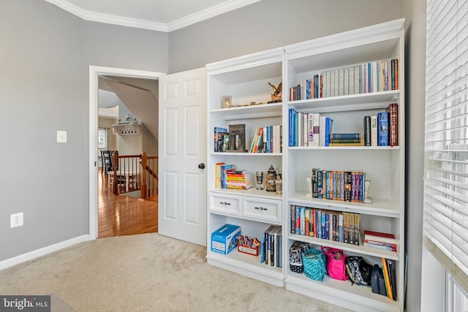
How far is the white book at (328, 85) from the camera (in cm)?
165.4
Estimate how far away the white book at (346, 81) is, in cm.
160.4
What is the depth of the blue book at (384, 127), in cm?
145.0
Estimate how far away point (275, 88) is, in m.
1.915
